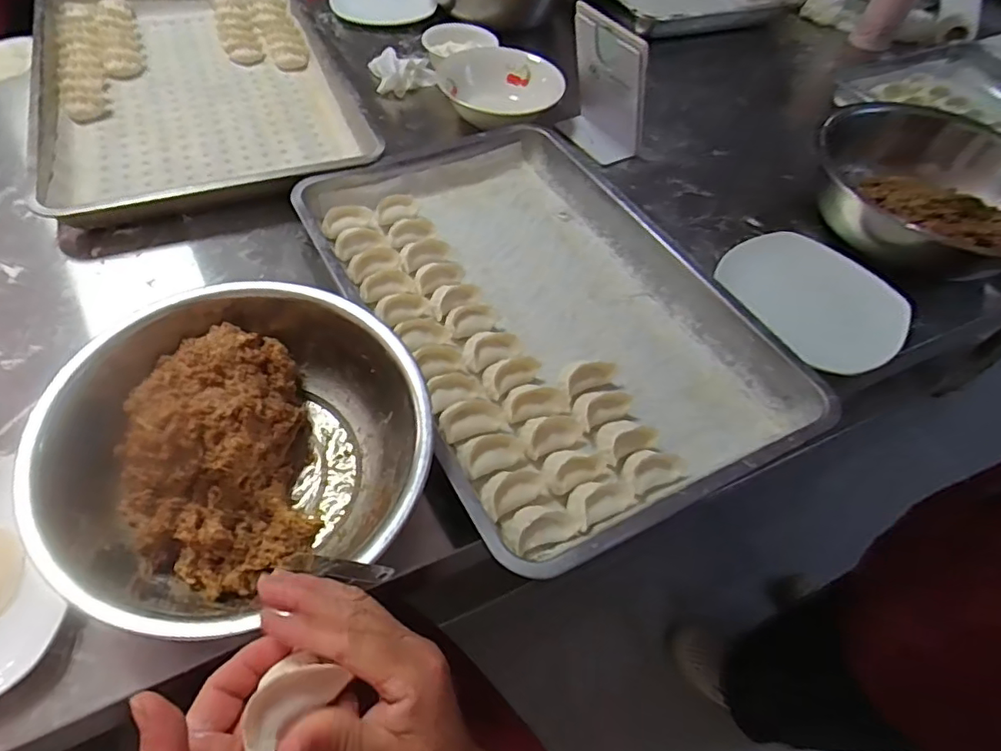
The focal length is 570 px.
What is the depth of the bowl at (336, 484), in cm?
44.4
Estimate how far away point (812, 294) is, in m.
0.59
